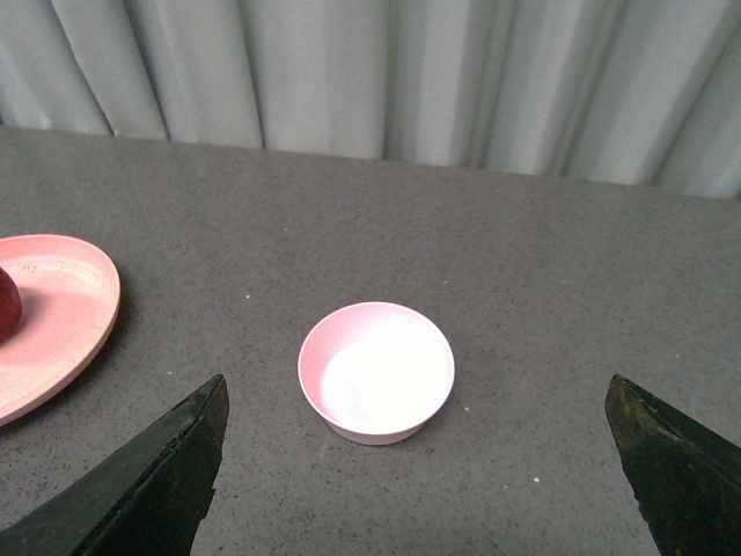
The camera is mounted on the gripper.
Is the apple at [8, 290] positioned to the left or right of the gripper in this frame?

left

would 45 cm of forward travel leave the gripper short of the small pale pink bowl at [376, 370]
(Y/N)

N

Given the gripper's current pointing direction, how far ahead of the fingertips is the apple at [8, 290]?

approximately 269 mm

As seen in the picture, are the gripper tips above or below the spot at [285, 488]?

above

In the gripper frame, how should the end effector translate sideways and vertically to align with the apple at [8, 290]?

329 mm to the left; 137 mm down

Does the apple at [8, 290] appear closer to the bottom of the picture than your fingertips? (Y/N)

N

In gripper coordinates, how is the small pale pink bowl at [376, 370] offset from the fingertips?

4 mm to the left; 196 mm down; 233 mm forward

